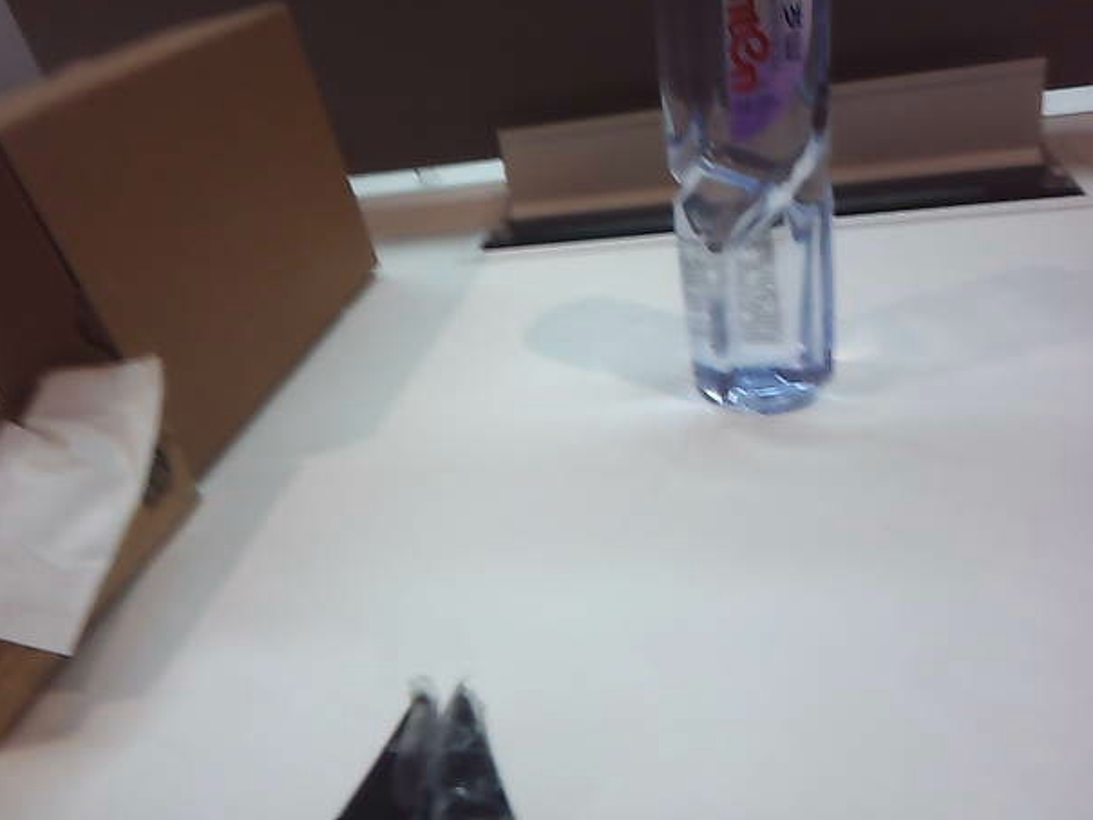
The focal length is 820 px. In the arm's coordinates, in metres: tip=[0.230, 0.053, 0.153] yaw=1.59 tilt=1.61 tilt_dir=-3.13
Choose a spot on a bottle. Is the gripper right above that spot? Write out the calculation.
Bottle: pixel (753, 223)
Spot straight below the gripper: below the image
Gap right in the image ≈ 0.086 m
Gap up in the image ≈ 0.245 m
Image right, in the arm's axes = (cos(yaw), sin(yaw)) = (cos(1.59), sin(1.59)) = (-0.019, 1.000)
Image up, in the arm's axes = (-sin(yaw), cos(yaw)) = (-1.000, -0.019)
Move = gap right × image right + gap up × image up = 0.086 × (-0.019, 1.000) + 0.245 × (-1.000, -0.019) = (-0.247, 0.081) m
Target = tip + move = (0.230, 0.053) + (-0.247, 0.081) = (-0.017, 0.134) m
Length of the move = √((-0.247)² + 0.081²) = 0.260 m
Lined up (within 0.02 m)? 0.260 ≥ 0.02, so no
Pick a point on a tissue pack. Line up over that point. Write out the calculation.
Tissue pack: pixel (26, 496)
Spot straight below the gripper: below the image
Gap right in the image ≈ -0.196 m
Gap up in the image ≈ 0.175 m
Image right, in the arm's axes = (cos(yaw), sin(yaw)) = (cos(1.59), sin(1.59)) = (-0.019, 1.000)
Image up, in the arm's axes = (-sin(yaw), cos(yaw)) = (-1.000, -0.019)
Move = gap right × image right + gap up × image up = -0.196 × (-0.019, 1.000) + 0.175 × (-1.000, -0.019) = (-0.171, -0.199) m
Target = tip + move = (0.230, 0.053) + (-0.171, -0.199) = (0.059, -0.146) m
Length of the move = √((-0.171)² + (-0.199)²) = 0.262 m
Lined up before the move (within 0.02 m)? 0.262 ≥ 0.02, so no
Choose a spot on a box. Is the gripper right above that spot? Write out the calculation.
Box: pixel (154, 205)
Spot straight below the gripper: below the image
Gap right in the image ≈ -0.170 m
Gap up in the image ≈ 0.297 m
Image right, in the arm's axes = (cos(yaw), sin(yaw)) = (cos(1.59), sin(1.59)) = (-0.019, 1.000)
Image up, in the arm's axes = (-sin(yaw), cos(yaw)) = (-1.000, -0.019)
Move = gap right × image right + gap up × image up = -0.170 × (-0.019, 1.000) + 0.297 × (-1.000, -0.019) = (-0.294, -0.176) m
Target = tip + move = (0.230, 0.053) + (-0.294, -0.176) = (-0.064, -0.123) m
Length of the move = √((-0.294)² + (-0.176)²) = 0.343 m
Lined up (within 0.02 m)? 0.343 ≥ 0.02, so no
